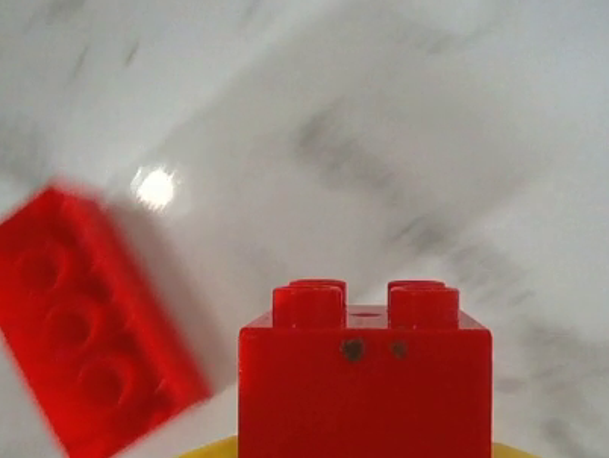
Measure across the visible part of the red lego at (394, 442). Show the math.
Actual size ≈ 3.0 cm
Edge pixels: (240, 442), (490, 442)
Size in pixels = 490 − 240 = 250 px
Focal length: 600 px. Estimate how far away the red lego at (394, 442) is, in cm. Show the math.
Distance = focal length × actual size ÷ size in pixels = 600 × 3.0 ÷ 250 = 7.2 cm
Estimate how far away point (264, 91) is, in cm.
16.0
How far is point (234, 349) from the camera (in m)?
0.16
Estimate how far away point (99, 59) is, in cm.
16.8
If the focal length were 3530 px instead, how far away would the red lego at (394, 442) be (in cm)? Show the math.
Distance = focal length × actual size ÷ size in pixels = 3530 × 3.0 ÷ 250 = 42.4 cm
